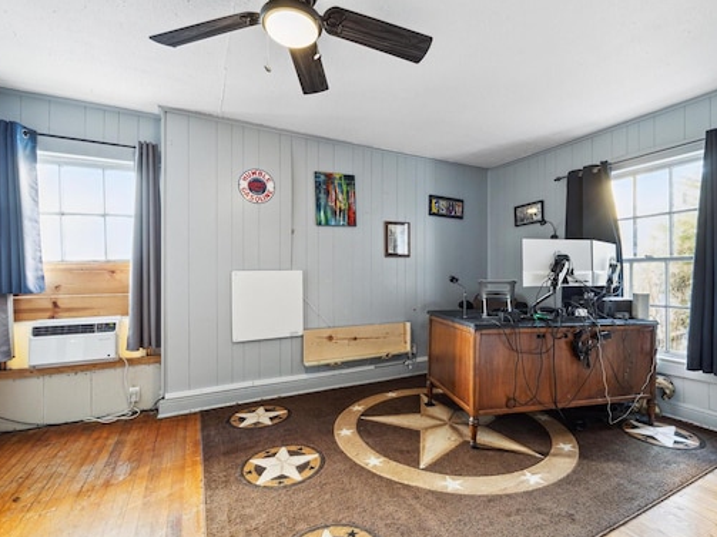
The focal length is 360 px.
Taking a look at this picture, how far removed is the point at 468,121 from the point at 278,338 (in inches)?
104

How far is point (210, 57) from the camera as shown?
7.76ft

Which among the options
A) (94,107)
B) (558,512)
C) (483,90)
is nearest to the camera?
(558,512)

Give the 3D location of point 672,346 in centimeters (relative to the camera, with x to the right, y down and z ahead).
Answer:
(262, 65, 273)

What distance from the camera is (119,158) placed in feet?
10.3

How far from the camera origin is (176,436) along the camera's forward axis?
2.66 m

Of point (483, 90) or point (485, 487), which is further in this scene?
point (483, 90)

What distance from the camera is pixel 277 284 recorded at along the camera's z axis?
11.3 ft

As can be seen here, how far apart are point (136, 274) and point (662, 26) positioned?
12.7ft

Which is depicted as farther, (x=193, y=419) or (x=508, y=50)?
(x=193, y=419)

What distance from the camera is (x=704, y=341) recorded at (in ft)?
7.64

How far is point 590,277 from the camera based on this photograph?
249cm

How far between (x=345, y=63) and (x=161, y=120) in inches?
67.9

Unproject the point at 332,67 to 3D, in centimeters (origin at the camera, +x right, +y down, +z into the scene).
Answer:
(-15, -131, 240)

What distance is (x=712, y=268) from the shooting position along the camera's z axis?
2.34m

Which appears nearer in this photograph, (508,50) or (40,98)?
(508,50)

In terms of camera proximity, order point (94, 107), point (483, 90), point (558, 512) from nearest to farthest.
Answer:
point (558, 512)
point (483, 90)
point (94, 107)

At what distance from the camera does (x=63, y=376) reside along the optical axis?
115 inches

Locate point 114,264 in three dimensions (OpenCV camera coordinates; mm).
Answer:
(-1975, -28, 3129)

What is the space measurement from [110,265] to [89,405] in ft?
3.62

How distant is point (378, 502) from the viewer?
5.76 feet

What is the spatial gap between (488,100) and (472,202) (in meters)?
1.83

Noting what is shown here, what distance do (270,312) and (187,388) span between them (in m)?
0.91
